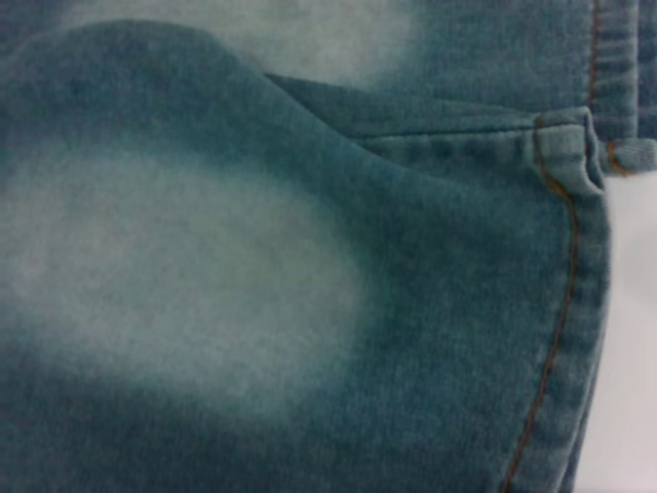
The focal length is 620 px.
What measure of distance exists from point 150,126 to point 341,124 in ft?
0.27

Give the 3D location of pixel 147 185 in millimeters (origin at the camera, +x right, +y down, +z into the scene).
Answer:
(-82, -28, 273)

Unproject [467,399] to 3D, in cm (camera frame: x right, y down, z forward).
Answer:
(4.6, 5.3, 22.0)

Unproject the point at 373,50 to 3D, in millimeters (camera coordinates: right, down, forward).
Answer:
(16, -86, 273)

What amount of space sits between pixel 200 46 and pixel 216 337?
11.9cm

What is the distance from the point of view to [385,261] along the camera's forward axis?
24.1 cm

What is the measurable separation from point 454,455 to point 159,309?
128mm

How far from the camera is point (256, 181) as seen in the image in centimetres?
26.1

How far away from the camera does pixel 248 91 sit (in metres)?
0.25

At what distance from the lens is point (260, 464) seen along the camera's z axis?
227 mm

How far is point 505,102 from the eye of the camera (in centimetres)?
25.1

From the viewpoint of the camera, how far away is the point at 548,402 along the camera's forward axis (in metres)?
0.21

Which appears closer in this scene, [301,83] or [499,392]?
[499,392]

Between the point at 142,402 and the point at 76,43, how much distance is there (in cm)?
15.3

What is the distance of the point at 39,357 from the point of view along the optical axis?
10.13 inches

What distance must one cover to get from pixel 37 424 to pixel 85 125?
128mm

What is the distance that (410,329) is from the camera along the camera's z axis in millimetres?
232

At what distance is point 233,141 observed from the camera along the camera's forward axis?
26.2 cm

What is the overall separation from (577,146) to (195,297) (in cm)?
15.5

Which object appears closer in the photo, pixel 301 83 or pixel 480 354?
pixel 480 354
